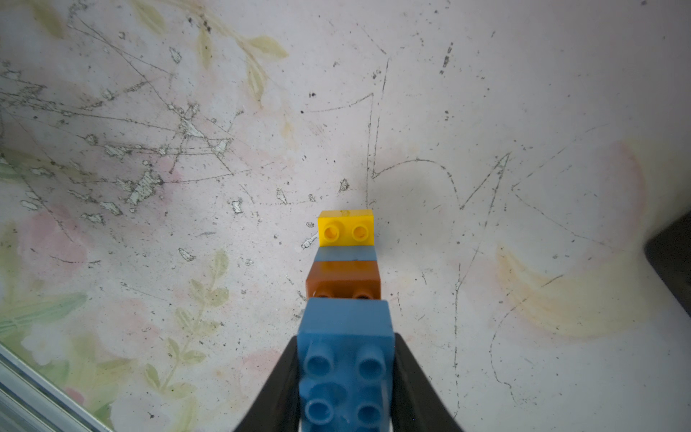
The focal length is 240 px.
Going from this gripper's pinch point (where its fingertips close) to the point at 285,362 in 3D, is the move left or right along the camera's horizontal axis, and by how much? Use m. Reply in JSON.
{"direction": "left", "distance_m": 0.019}

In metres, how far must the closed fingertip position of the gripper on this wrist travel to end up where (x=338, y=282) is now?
0.024

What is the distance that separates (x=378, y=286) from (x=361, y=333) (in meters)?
0.028

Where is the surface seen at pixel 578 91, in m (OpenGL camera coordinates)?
(0.165, 0.078, -0.168)

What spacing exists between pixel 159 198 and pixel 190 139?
0.055 meters

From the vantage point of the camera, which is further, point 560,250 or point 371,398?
point 560,250

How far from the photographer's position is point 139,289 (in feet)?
0.713

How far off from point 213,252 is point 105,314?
0.124 metres

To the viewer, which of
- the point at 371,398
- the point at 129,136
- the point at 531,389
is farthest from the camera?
the point at 531,389

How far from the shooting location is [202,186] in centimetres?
19.6

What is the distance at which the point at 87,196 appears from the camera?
203mm

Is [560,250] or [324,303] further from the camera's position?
[560,250]

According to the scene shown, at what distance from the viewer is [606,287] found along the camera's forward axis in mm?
193

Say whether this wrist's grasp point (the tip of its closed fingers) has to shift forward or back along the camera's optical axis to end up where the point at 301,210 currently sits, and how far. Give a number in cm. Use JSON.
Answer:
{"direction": "forward", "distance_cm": 10.0}

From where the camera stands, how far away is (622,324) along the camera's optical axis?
198 millimetres

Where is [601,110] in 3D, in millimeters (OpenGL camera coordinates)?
(182, 66, -169)

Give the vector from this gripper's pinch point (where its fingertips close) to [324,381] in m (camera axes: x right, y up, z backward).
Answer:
(-0.006, -0.001, 0.017)

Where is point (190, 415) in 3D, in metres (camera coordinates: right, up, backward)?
(-0.151, -0.189, -0.241)

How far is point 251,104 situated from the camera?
0.596 feet

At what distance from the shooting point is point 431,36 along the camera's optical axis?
0.547 ft

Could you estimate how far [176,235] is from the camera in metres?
0.205

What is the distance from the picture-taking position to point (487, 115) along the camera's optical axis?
17.4 centimetres

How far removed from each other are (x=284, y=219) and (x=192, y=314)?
122 mm

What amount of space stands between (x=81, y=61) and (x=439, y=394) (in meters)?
0.389

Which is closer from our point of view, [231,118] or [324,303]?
[324,303]

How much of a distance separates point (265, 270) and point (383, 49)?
0.184 m

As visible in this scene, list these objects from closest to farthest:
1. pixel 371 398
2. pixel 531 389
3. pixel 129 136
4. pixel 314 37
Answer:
pixel 371 398 → pixel 314 37 → pixel 129 136 → pixel 531 389
